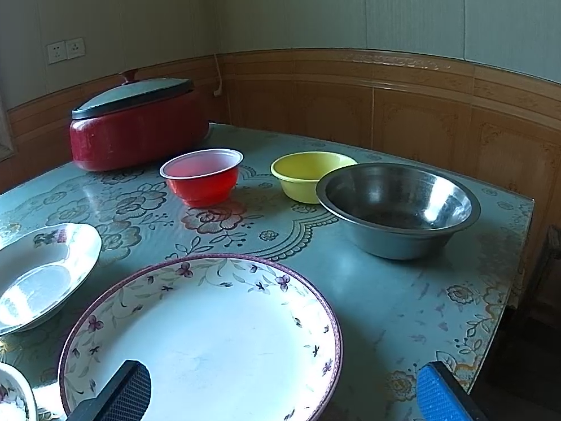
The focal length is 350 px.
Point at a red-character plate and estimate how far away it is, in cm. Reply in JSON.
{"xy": [28, 278], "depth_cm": 33.4}
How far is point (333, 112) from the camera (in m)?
1.39
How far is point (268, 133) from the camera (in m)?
0.78
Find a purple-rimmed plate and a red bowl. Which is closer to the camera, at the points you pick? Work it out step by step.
Purple-rimmed plate: at (200, 365), depth ≈ 23.5 cm
Red bowl: at (203, 176), depth ≈ 41.7 cm
Comparison: 23.5 < 41.7
Answer: purple-rimmed plate
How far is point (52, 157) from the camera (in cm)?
119.0
